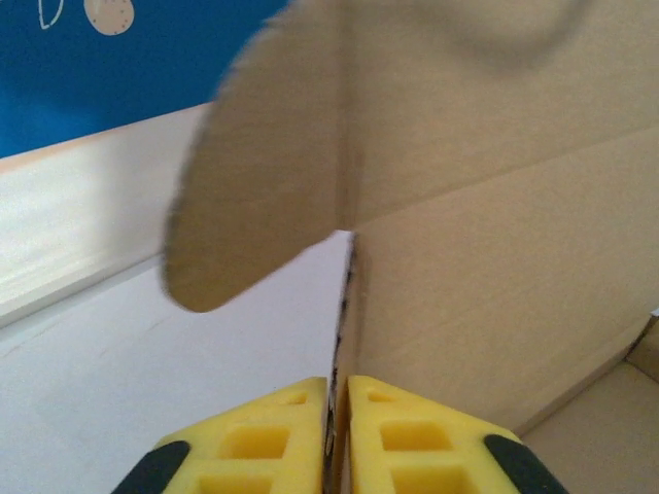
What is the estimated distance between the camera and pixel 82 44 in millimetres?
305

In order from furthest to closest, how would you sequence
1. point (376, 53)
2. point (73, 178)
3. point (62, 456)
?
point (73, 178) > point (62, 456) > point (376, 53)

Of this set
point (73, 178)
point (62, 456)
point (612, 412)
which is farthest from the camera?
point (73, 178)

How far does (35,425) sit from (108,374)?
0.05m

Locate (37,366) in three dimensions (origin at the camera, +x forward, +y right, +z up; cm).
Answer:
(30.8, -22.5, -9.3)

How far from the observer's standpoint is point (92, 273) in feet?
1.28

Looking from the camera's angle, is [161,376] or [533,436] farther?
[161,376]

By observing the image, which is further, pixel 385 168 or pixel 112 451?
pixel 112 451

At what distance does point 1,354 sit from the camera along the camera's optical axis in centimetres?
31.6

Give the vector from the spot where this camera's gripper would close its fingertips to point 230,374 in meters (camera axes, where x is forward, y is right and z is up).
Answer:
(0.213, -0.077, -0.062)

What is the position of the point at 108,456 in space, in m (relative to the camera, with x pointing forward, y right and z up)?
(0.258, -0.142, -0.135)

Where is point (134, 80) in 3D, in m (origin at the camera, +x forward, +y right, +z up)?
(0.342, -0.167, 0.141)

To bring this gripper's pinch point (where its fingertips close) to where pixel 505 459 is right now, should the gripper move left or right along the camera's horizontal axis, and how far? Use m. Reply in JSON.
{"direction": "right", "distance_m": 0.024}

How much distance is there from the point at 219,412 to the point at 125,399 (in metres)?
0.07

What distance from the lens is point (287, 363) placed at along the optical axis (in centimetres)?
31.5

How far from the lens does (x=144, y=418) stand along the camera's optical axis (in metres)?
0.28

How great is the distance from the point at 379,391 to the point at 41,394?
0.31 metres

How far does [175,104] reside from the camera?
0.38m

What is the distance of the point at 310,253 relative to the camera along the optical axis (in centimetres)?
41.8

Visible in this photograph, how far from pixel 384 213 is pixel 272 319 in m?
0.28

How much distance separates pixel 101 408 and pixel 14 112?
22.4 cm

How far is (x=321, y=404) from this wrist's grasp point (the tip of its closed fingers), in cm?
1.7

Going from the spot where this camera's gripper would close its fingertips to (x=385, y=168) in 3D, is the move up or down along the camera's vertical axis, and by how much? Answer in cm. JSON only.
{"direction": "up", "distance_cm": 5.1}

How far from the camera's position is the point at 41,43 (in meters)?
0.29

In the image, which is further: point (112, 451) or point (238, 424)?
point (112, 451)

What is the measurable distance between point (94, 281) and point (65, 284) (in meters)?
0.03

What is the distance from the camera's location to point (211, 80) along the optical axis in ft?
1.28
